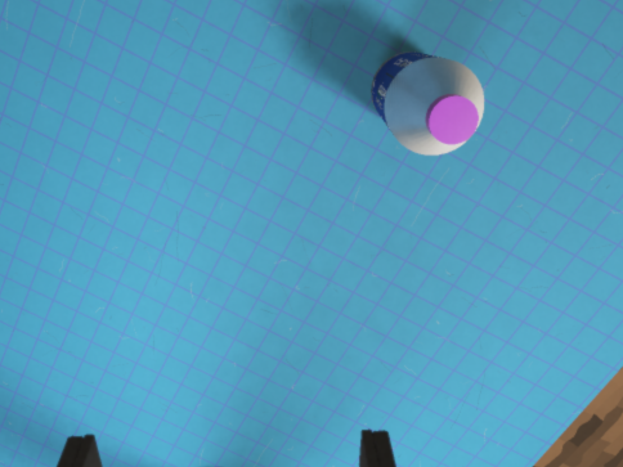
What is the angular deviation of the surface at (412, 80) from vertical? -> 28 deg
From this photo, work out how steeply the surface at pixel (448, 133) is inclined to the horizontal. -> 0 deg
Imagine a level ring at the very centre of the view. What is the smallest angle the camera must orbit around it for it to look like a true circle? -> 20 deg
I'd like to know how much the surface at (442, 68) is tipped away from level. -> 62 deg
